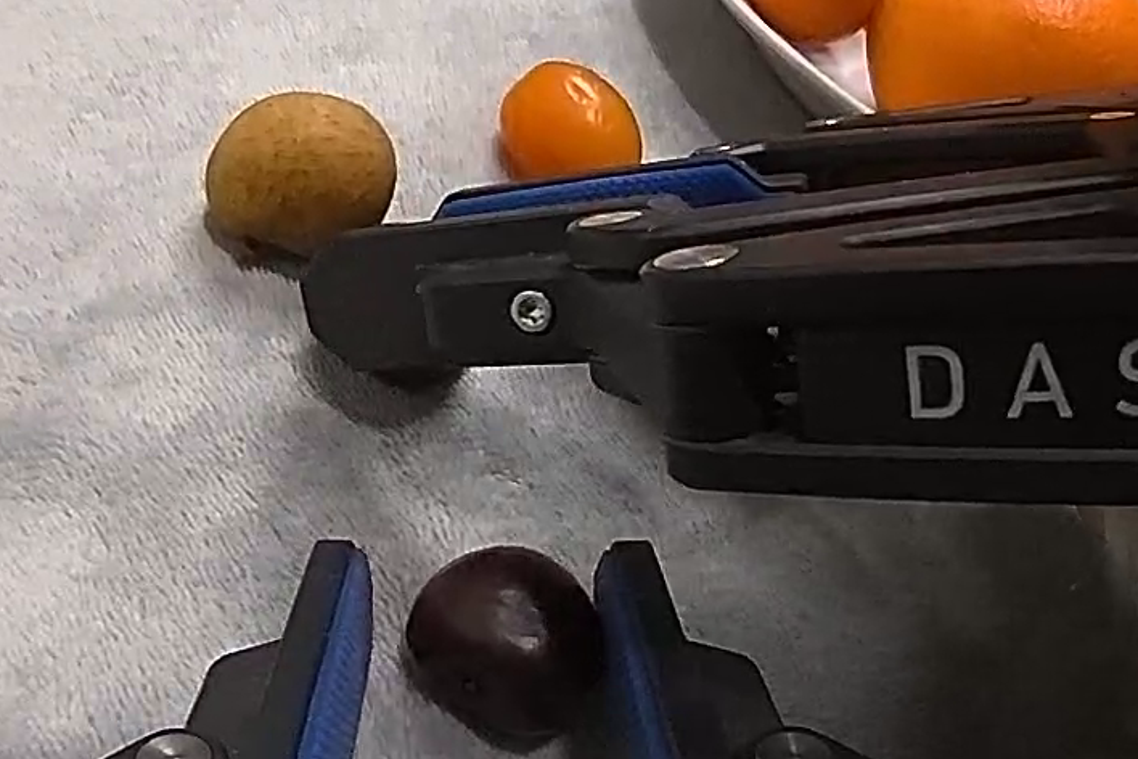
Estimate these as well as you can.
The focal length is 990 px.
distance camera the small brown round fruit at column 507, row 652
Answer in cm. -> 10.9 cm
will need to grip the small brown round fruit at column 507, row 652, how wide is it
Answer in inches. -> 0.9 in
